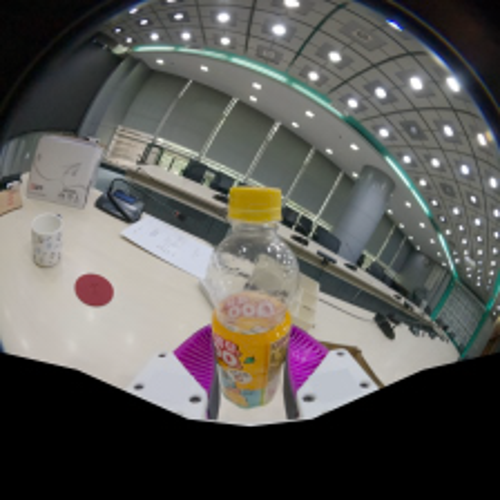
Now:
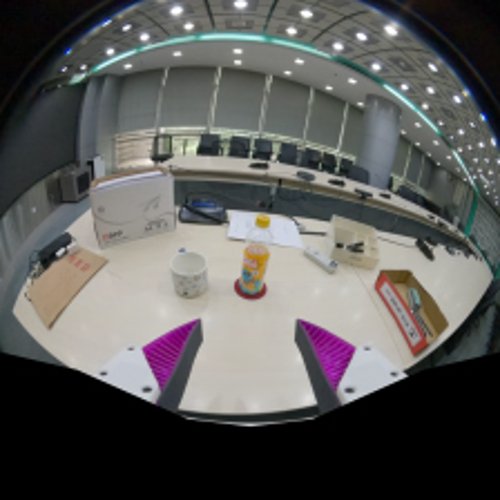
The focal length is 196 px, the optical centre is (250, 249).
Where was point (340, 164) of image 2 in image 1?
[315, 230]
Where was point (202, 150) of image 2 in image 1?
[185, 174]
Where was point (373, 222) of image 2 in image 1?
[332, 290]
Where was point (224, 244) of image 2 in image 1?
[111, 239]
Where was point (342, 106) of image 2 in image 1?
[336, 173]
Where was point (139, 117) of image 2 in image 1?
[145, 118]
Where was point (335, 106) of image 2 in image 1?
[330, 171]
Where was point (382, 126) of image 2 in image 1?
[370, 199]
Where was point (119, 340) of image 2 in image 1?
out of view
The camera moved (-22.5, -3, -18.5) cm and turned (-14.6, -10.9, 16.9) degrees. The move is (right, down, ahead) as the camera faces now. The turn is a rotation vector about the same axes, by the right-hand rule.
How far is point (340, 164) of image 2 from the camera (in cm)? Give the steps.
In image 1: (315, 230)
Lens distortion: too large to triangulate
Estimated depth: about 562.0 cm
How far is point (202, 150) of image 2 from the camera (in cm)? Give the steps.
In image 1: (185, 174)
Lens distortion: too large to triangulate
Estimated depth: about 427.7 cm
